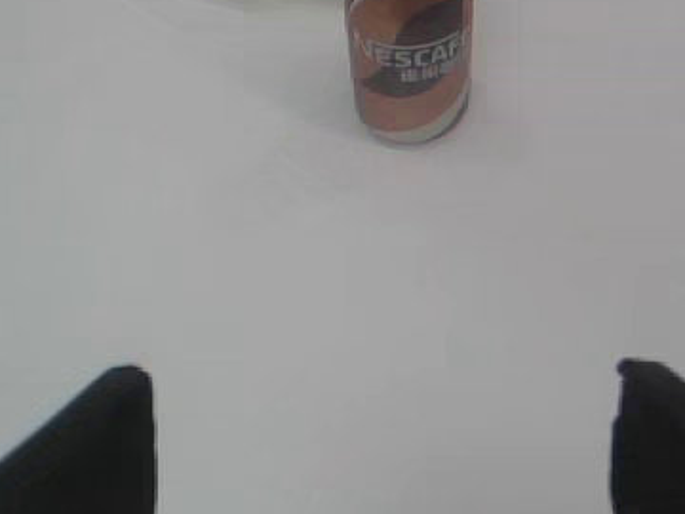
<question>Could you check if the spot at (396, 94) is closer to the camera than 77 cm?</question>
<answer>yes</answer>
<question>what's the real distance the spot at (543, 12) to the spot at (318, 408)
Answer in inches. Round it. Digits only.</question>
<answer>10</answer>
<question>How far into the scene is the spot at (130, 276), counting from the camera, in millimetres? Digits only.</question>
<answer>422</answer>
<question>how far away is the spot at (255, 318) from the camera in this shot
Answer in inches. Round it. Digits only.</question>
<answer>16</answer>
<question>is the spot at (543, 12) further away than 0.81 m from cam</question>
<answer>no</answer>
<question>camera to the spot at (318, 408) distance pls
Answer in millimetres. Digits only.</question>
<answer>379</answer>
